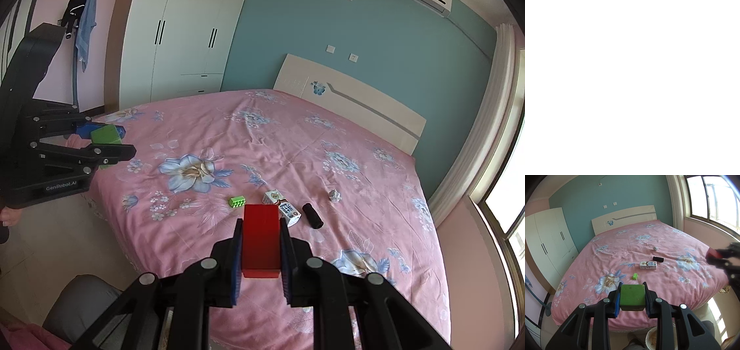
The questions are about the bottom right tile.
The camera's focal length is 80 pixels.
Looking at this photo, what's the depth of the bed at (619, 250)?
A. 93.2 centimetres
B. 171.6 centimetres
A
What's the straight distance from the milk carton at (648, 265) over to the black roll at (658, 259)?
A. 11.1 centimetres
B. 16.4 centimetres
A
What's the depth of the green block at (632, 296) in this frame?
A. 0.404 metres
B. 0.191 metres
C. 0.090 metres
C
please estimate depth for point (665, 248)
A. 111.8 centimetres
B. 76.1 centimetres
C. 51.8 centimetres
B
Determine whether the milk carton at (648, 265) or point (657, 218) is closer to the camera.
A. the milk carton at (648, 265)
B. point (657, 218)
A
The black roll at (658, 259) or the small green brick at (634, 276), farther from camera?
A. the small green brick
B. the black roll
B
